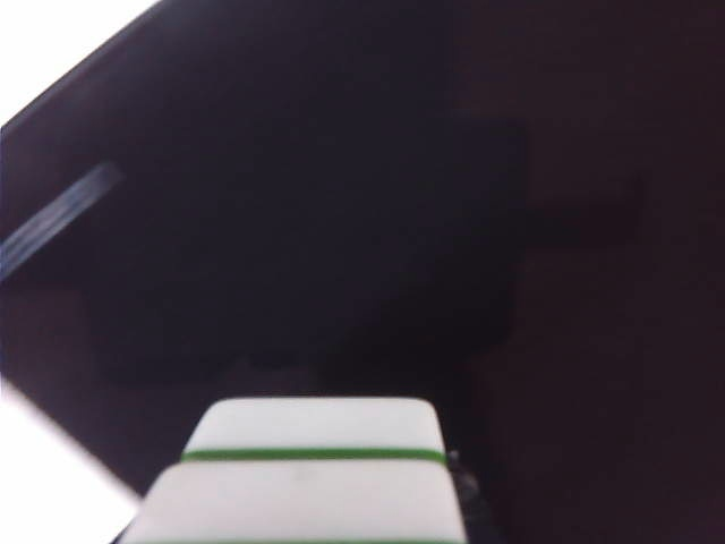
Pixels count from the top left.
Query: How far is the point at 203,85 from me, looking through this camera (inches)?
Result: 4.9 in
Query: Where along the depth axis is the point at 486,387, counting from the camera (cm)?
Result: 16.3 cm
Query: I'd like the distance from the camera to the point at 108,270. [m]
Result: 0.136 m
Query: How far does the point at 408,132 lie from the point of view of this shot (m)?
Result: 0.134 m
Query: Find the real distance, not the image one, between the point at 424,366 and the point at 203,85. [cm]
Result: 9.9 cm
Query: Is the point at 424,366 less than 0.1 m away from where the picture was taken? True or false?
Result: false
